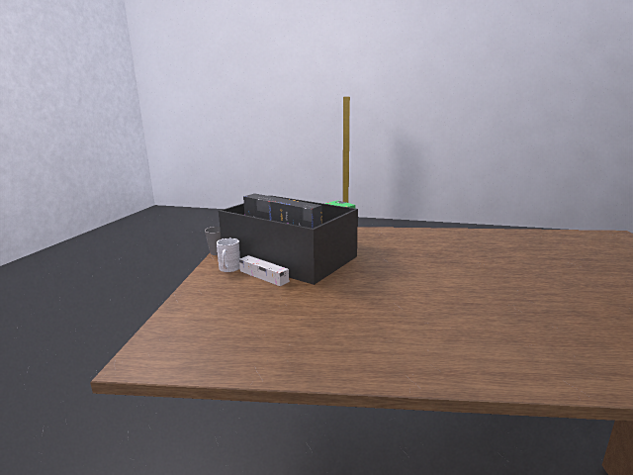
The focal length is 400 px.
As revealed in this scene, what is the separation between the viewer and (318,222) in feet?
4.034

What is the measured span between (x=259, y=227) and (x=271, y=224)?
2.04 inches

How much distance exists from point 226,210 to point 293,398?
751 mm

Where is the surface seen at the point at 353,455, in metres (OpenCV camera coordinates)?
(0.142, 0.838, 1.529)

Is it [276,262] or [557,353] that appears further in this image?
[276,262]

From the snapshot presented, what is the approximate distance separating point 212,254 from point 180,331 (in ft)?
1.603

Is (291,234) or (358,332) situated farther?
(291,234)

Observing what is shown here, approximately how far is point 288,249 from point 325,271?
13.3 cm

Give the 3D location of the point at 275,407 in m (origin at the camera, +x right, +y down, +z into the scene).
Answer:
(-0.183, 0.756, 1.776)

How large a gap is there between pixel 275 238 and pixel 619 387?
0.870 metres

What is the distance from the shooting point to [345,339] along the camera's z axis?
2.939 feet

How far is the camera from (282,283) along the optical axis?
116.0cm

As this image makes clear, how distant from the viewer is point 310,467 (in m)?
1.482

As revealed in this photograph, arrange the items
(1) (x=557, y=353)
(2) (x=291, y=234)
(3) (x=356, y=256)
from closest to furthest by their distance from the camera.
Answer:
(1) (x=557, y=353) < (2) (x=291, y=234) < (3) (x=356, y=256)

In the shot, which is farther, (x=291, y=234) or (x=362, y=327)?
(x=291, y=234)

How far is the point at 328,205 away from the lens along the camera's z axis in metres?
1.363

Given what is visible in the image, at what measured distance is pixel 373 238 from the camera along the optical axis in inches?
60.46

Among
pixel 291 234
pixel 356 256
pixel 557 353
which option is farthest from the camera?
pixel 356 256

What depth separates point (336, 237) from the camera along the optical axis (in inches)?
48.18

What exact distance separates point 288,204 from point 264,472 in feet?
3.277

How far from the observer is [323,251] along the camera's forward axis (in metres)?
1.175

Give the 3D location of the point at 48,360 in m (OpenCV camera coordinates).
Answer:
(-1.423, 0.655, 2.117)

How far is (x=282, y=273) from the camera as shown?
45.32 inches
